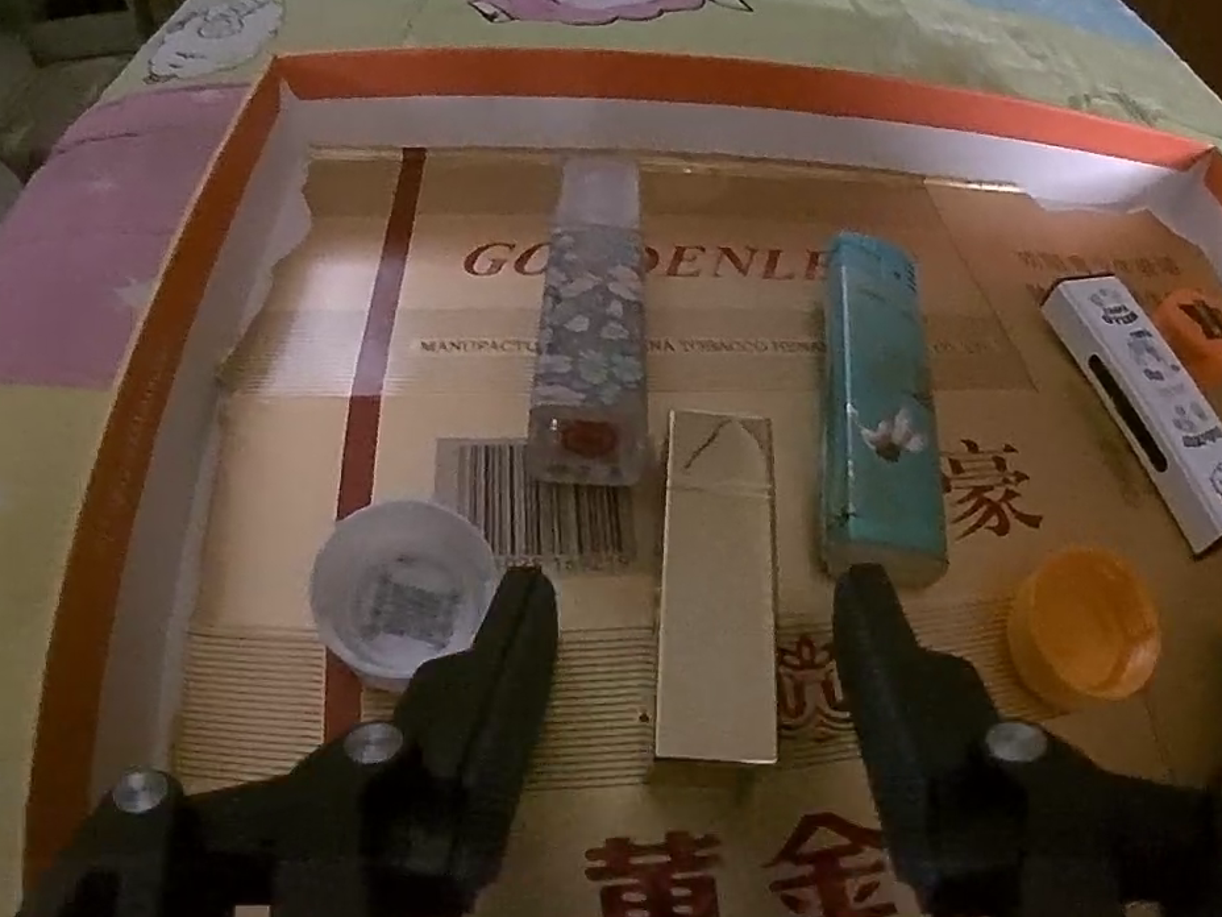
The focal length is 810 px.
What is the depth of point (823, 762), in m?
0.122
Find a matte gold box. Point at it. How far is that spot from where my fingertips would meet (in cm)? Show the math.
Where the fingertips would meet: at (698, 588), depth ≈ 13.1 cm
Matte gold box: at (718, 592), depth ≈ 11.9 cm
Forward = object depth - fingertip depth = 11.9 - 13.1 = -1.2 cm
Right of the fingertips ≈ 0.3 cm
Down from the fingertips ≈ -0.3 cm
Total distance = √(forward² + right² + down²) = √((-1.2)² + 0.3² + (-0.3)²) = 1.3 cm
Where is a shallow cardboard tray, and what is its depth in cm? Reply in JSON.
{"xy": [237, 276], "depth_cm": 15.9}
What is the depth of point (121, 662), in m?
0.097
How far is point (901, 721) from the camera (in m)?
0.084
